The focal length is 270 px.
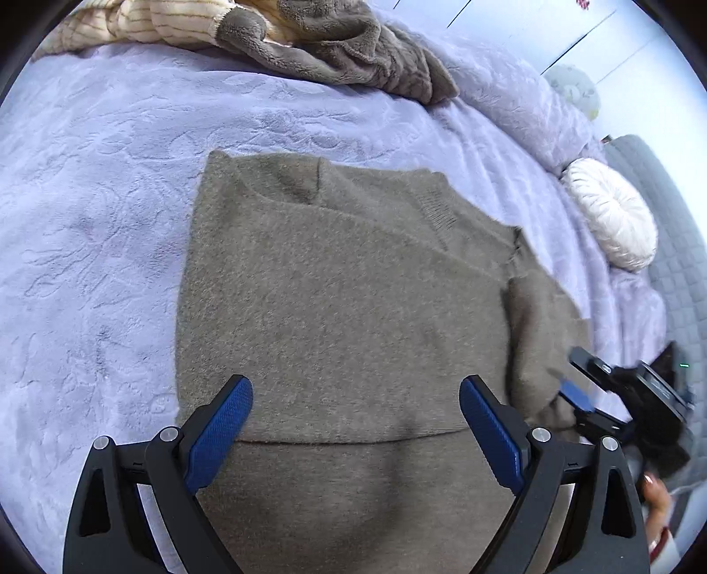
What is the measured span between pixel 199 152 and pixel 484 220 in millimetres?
267

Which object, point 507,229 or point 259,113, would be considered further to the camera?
point 507,229

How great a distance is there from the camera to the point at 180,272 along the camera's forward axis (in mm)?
130

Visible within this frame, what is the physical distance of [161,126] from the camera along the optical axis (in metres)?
0.135

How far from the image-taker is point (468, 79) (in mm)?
378

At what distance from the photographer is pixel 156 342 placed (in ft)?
0.374

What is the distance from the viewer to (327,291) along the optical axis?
0.155 metres

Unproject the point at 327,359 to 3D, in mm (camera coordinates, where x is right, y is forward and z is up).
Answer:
(-15, 142, -32)

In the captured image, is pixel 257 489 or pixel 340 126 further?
pixel 340 126

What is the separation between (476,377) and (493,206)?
0.846ft

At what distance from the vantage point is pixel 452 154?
280mm

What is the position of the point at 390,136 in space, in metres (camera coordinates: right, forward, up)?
(0.036, 0.244, 0.170)

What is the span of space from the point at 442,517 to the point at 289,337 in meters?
0.161

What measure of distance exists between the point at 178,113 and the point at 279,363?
0.210m

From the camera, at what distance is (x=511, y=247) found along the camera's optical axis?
260 millimetres

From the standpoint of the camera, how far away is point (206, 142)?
0.494 feet

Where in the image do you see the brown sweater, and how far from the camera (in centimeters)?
[345, 309], 15.6 centimeters

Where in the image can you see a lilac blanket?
[110,220]

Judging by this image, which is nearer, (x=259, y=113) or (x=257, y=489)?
(x=257, y=489)
